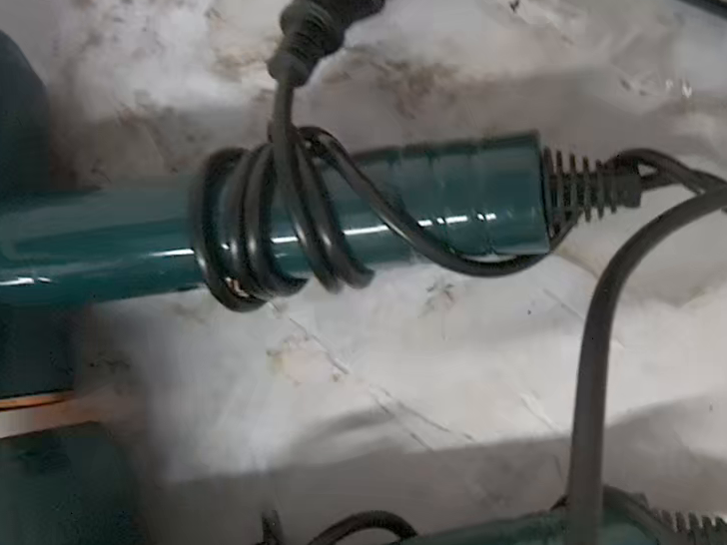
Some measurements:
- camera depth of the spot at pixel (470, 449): 219mm.
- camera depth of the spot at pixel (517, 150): 179mm.
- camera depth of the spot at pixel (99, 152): 279mm.
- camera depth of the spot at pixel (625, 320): 199mm.
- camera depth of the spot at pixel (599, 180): 177mm.
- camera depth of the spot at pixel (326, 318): 242mm.
